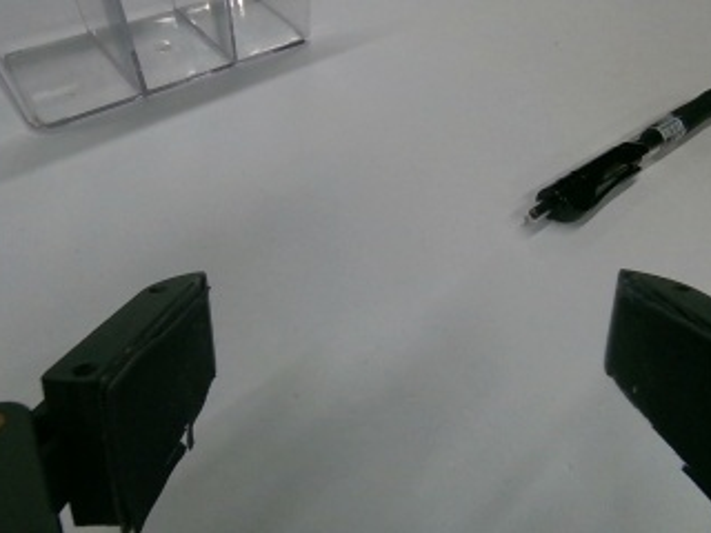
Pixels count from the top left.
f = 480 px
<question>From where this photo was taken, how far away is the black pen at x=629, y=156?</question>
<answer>18.3 centimetres</answer>
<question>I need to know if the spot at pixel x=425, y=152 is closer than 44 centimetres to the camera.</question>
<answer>Yes</answer>
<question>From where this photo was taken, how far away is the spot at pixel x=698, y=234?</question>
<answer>17.5 centimetres</answer>
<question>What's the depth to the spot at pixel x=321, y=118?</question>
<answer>19.8 centimetres</answer>
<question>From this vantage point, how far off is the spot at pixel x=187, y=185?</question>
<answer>17.1 centimetres</answer>
